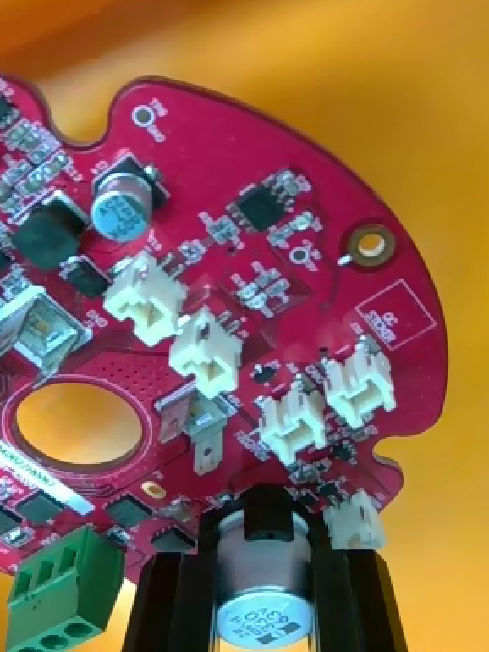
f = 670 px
Which is further into the scene, the surface at [456, 405] or the surface at [276, 158]?
The surface at [456, 405].
Find which of the surface at [313, 312] and the surface at [415, 127] lies farther from the camera.
The surface at [415, 127].
What's the camera's distance to the surface at [232, 237]?
89 mm.
